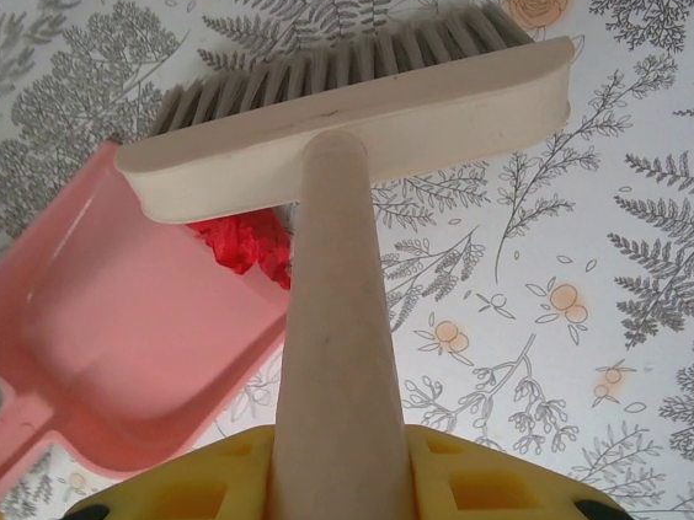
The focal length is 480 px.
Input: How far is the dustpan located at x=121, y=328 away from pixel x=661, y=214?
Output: 281 millimeters
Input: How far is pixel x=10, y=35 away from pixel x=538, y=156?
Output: 302 millimeters
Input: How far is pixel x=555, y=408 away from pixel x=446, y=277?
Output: 82 millimeters
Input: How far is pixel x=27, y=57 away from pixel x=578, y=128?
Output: 304 millimeters
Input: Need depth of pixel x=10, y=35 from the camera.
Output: 273 millimeters
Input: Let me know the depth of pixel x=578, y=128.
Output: 232 millimeters
